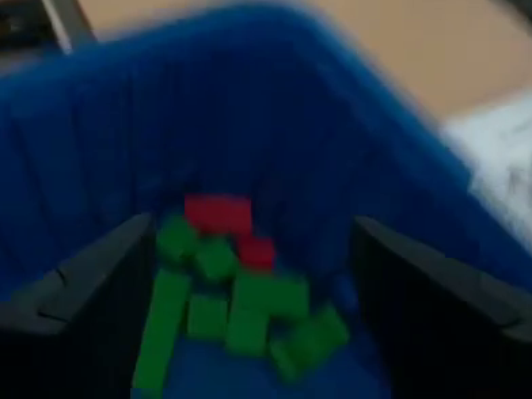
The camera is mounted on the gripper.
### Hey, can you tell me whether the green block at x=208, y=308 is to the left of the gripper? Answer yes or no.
yes

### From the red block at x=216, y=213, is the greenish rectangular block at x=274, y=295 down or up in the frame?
down

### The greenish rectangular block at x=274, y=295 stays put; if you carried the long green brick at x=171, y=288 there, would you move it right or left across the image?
right

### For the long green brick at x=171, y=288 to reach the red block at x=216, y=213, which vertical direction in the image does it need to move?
up

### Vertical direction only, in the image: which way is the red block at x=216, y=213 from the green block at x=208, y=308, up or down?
up

